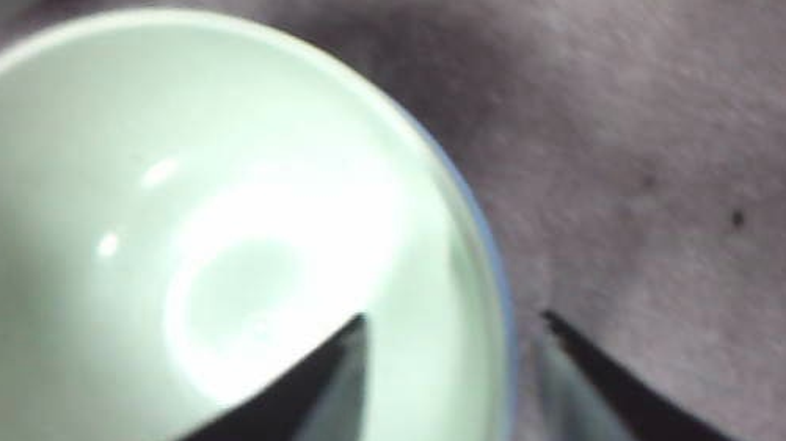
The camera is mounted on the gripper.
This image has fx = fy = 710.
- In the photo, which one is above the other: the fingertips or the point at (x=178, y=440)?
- The fingertips
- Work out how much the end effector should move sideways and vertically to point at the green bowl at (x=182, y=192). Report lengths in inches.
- Left 2.9 inches, then up 0.1 inches
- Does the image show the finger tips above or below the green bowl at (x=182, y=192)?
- Below
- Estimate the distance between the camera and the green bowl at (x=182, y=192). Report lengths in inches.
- 7.6 inches
